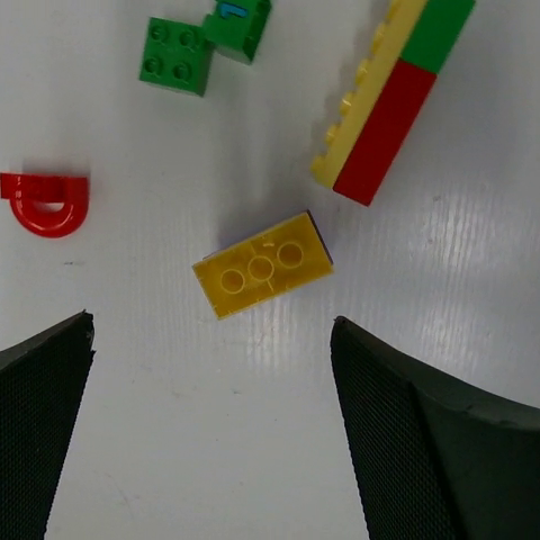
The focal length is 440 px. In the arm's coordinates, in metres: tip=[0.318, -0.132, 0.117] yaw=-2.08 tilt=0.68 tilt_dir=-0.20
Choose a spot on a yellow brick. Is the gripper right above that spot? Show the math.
Yellow brick: at (263, 264)
Spot straight below the gripper: (252, 276)
Gap right in the picture ≈ 0.006 m
Gap up in the picture ≈ 0.006 m
Picture right, in the arm's axes = (cos(yaw), sin(yaw)) = (cos(-2.08), sin(-2.08)) = (-0.487, -0.873)
Picture up, in the arm's axes = (-sin(yaw), cos(yaw)) = (0.873, -0.487)
Move = gap right · picture right + gap up · picture up = 0.006 · (-0.487, -0.873) + 0.006 · (0.873, -0.487) = (0.002, -0.008) m
Target = tip + move = (0.318, -0.132) + (0.002, -0.008) = (0.320, -0.140) m
Length of the move = √(0.002² + (-0.008)²) = 0.008 m
Lined up (within 0.02 m)? 0.008 < 0.02, so yes
